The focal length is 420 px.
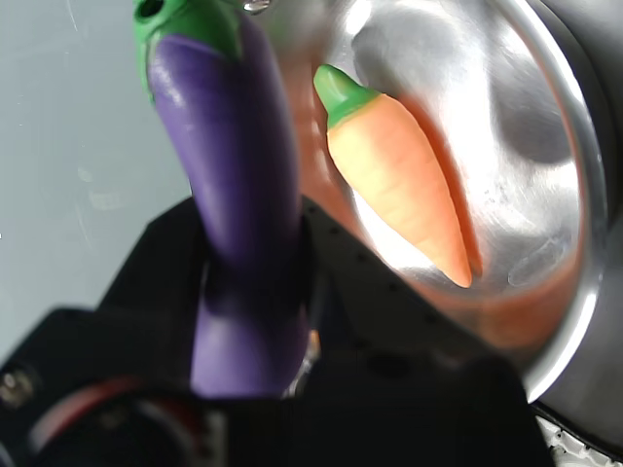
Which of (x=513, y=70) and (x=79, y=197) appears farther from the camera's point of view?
(x=79, y=197)

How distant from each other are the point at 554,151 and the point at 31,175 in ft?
1.498

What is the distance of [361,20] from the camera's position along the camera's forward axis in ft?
0.695

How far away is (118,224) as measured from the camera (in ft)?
1.444

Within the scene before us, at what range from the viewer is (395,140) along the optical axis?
0.208 metres

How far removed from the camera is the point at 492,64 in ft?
0.557

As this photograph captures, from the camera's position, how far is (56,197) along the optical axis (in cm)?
39.1

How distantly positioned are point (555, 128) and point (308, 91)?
151mm

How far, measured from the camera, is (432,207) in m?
0.210

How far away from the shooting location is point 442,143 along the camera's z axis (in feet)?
0.689

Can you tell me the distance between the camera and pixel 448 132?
0.205m

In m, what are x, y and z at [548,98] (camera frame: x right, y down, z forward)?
(0.113, -0.063, 0.155)

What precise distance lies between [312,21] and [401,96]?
2.58 inches

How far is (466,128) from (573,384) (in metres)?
0.165

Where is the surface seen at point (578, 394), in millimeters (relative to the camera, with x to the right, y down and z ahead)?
(169, 97, 191)

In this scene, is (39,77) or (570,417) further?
(39,77)

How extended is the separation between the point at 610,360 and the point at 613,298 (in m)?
0.040

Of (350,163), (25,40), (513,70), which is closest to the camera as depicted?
(513,70)

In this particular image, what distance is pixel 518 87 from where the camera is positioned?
0.164 m

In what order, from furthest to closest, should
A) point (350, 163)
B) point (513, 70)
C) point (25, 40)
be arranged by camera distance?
point (25, 40) → point (350, 163) → point (513, 70)

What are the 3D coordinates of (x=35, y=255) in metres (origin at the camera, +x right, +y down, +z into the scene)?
(-0.299, 0.021, 0.392)

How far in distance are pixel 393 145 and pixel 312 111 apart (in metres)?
0.069

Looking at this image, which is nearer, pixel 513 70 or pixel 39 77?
pixel 513 70
